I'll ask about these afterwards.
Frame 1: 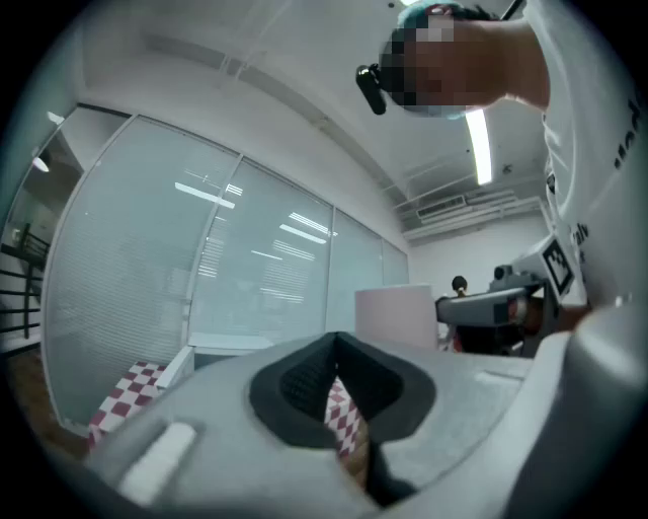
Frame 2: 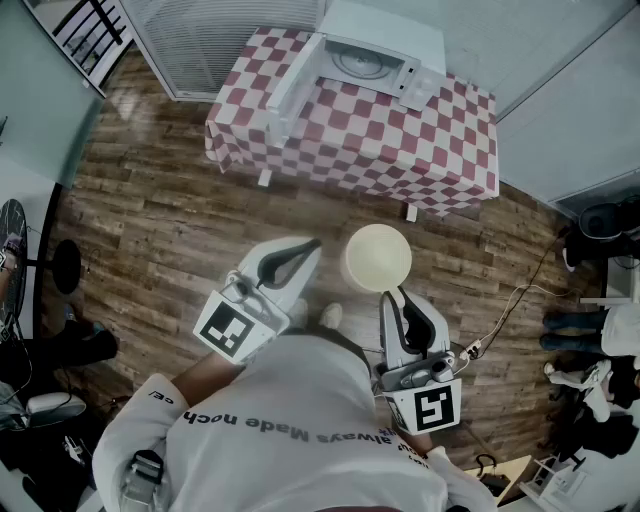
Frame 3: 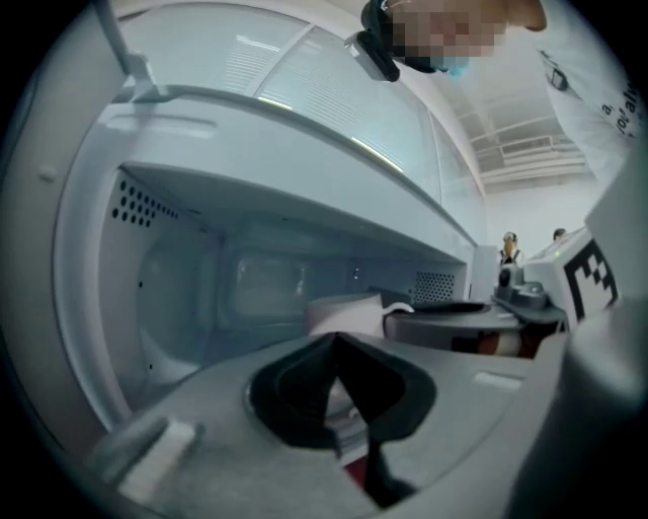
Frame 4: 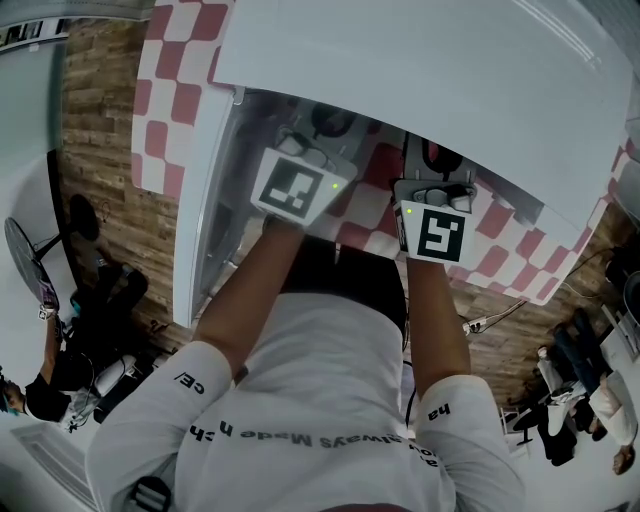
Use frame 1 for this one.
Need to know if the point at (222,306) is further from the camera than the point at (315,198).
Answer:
No
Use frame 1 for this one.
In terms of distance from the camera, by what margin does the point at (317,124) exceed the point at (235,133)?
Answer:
By about 0.78 meters.
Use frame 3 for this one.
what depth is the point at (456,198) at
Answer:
Maybe 1.13 meters.
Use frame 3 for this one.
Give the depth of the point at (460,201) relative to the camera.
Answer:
The camera is 1.19 meters from the point at (460,201).
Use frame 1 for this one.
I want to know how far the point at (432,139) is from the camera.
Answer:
Around 1.78 meters.
